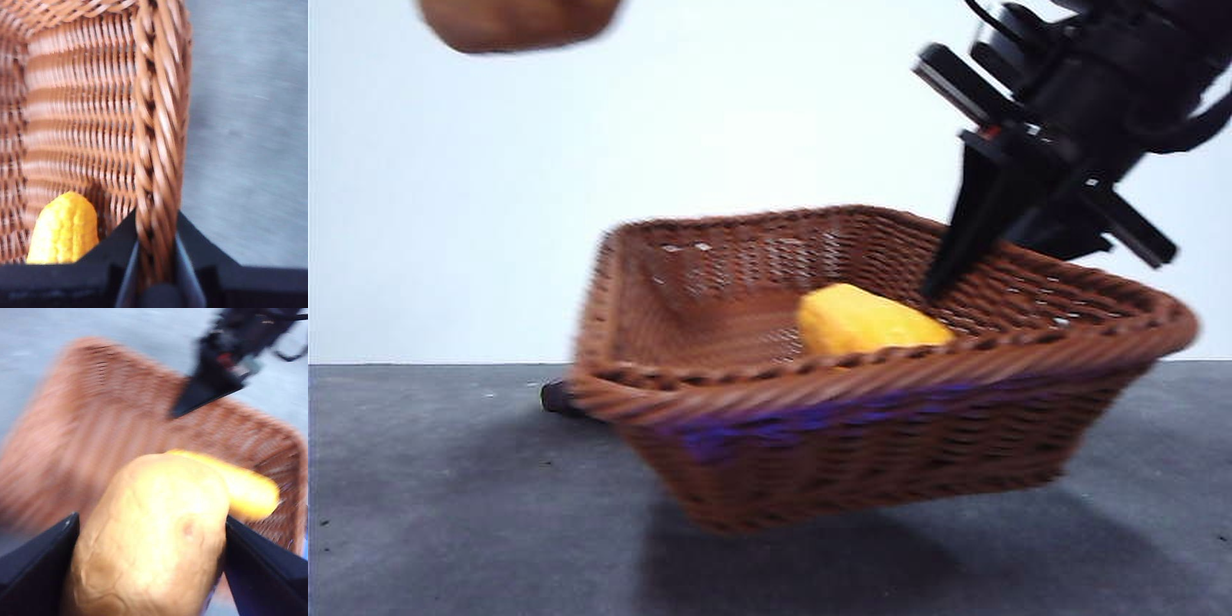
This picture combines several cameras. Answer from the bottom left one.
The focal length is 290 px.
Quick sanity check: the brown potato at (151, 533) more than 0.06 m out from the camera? yes
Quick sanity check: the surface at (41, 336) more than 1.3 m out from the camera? no
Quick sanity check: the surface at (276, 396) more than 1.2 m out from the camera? no
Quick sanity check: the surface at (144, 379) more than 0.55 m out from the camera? no
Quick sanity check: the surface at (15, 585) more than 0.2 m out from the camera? no
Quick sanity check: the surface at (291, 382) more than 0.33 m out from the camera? yes
